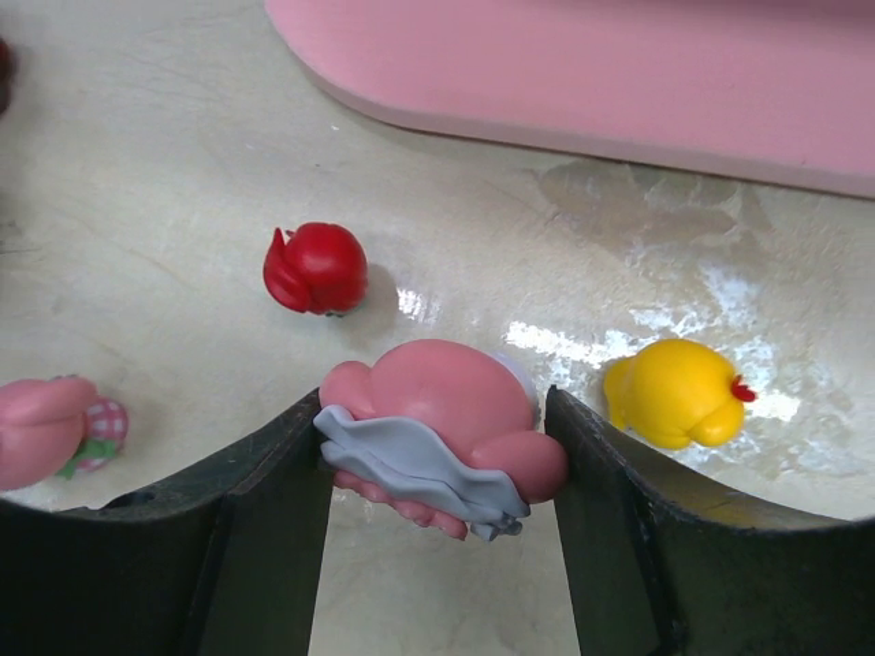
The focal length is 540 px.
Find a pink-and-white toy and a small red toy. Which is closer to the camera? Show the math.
Pink-and-white toy: pixel (429, 431), depth ≈ 11.2 cm
Small red toy: pixel (317, 269), depth ≈ 18.7 cm
Depths: 11.2 < 18.7
Closer to the camera: pink-and-white toy
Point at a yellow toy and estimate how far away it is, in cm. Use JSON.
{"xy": [676, 392], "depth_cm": 16.5}
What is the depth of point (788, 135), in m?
0.197
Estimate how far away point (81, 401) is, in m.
0.199
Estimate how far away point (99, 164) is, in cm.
25.3
